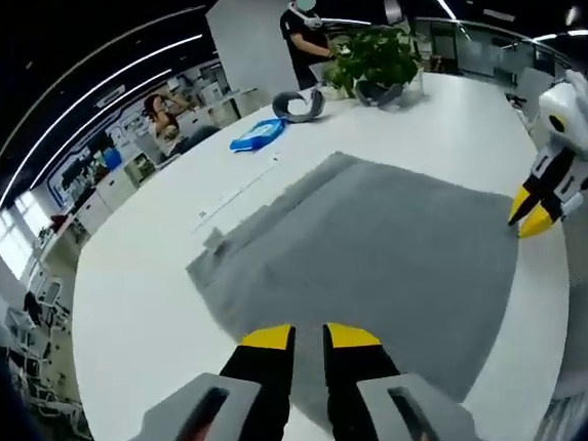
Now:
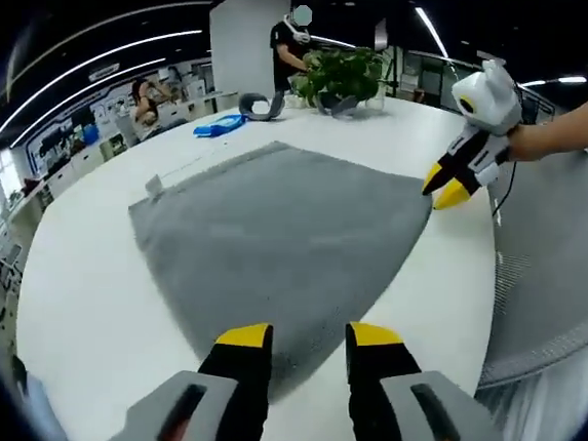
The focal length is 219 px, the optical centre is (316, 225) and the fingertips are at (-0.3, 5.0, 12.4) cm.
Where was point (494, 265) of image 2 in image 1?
[568, 291]
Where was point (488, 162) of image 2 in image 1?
[574, 191]
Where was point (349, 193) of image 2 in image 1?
[436, 218]
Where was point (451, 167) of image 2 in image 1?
[537, 193]
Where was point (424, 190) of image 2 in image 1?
[511, 219]
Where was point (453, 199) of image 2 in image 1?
[537, 227]
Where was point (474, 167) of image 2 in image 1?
[560, 195]
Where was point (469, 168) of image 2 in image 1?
[555, 195]
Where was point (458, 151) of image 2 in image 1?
[543, 174]
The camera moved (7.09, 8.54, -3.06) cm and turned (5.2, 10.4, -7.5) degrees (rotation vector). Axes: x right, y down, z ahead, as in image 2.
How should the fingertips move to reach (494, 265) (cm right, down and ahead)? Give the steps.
Match in image 1: (568, 291)
Lens distortion: too large to triangulate
Estimated depth ≈ 19.1 cm
Right of the camera ≈ 21.1 cm
Down from the camera ≈ 4.7 cm
Offset = (right, down, depth) - fingertips = (21.1, 4.7, 19.1) - (-0.3, 5.0, 12.4) = (21.4, -0.3, 6.7) cm
Between the fingers? no
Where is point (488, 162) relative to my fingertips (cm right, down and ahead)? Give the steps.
Match in image 1: (574, 191)
Lens distortion: too large to triangulate
Estimated depth ≈ 18.2 cm
Right of the camera ≈ 19.7 cm
Down from the camera ≈ -7.2 cm
Offset = (right, down, depth) - fingertips = (19.7, -7.2, 18.2) - (-0.3, 5.0, 12.4) = (20.0, -12.2, 5.8) cm
Between the fingers? no
